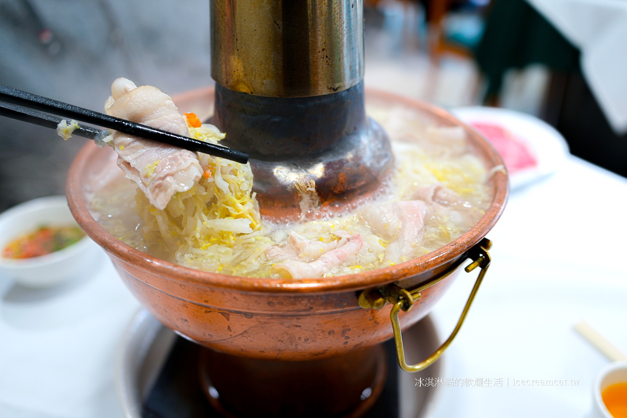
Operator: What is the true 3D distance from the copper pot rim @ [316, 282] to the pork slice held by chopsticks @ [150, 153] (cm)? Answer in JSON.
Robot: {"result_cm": 14.3}
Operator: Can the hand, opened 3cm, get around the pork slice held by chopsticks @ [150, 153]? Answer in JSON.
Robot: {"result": false}
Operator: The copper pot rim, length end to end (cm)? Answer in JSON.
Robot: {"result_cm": 27.9}
